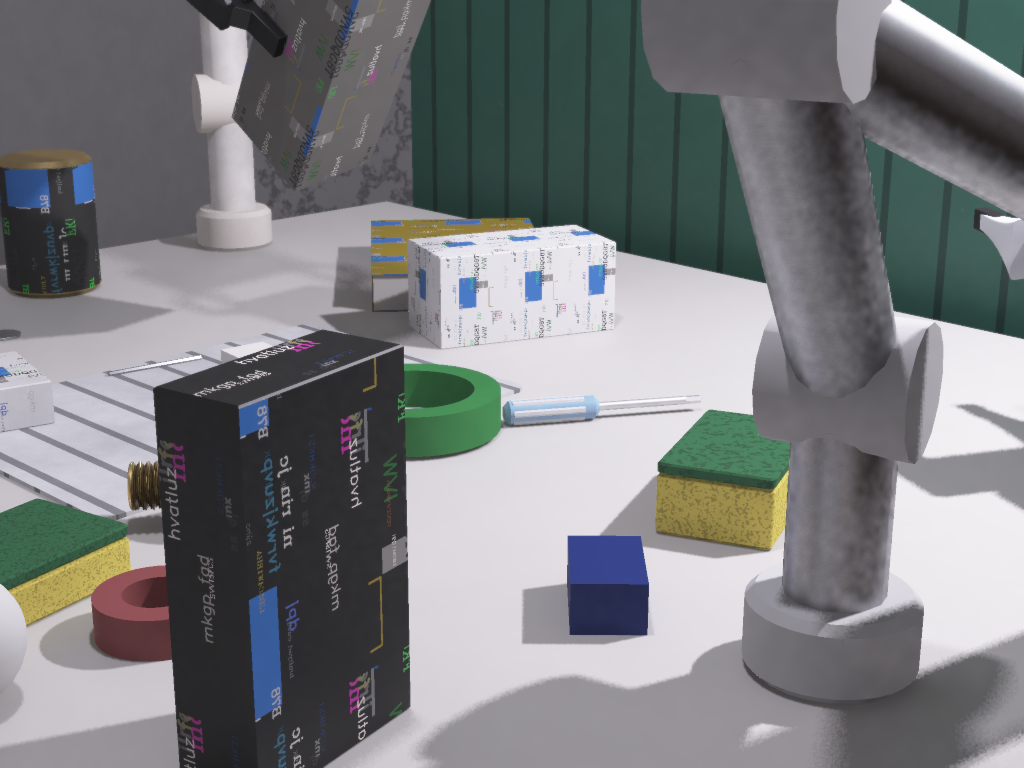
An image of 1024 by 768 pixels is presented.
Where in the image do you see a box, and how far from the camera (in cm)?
(286, 551), 54.0 cm

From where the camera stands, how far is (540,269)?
3.698 feet

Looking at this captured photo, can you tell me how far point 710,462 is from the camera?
782 millimetres

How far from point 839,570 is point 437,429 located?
1.063 feet

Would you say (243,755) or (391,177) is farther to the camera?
(391,177)

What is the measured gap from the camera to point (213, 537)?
1.736 ft

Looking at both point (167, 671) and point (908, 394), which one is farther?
point (167, 671)

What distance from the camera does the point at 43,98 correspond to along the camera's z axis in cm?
405.3

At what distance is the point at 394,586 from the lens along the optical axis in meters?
0.60

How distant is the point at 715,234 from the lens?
139.4cm

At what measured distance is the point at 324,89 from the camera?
1.00 metres

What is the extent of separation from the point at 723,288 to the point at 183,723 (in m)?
0.81

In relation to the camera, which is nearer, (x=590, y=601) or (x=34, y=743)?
(x=34, y=743)

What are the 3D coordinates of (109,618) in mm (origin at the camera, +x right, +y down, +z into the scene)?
(-171, 100, 659)

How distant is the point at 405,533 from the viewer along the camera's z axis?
59.9cm

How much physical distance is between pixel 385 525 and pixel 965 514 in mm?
370

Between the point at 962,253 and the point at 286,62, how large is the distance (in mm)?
549

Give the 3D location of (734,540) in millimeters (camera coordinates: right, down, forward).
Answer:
(111, 78, 777)
